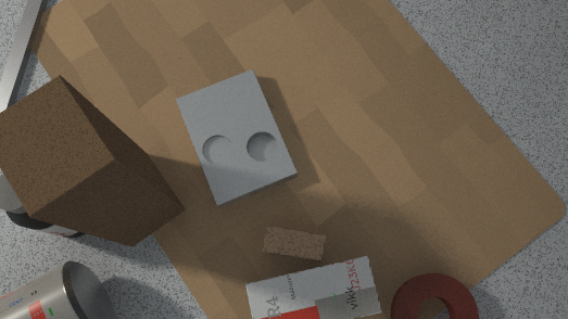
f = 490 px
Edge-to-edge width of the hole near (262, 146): 1.1 in
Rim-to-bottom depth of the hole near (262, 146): 0.5 in
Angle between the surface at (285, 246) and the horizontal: 0 deg
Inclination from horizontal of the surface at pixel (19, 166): 0 deg
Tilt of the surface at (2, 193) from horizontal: 0 deg
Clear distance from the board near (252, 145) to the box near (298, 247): 1.4 in
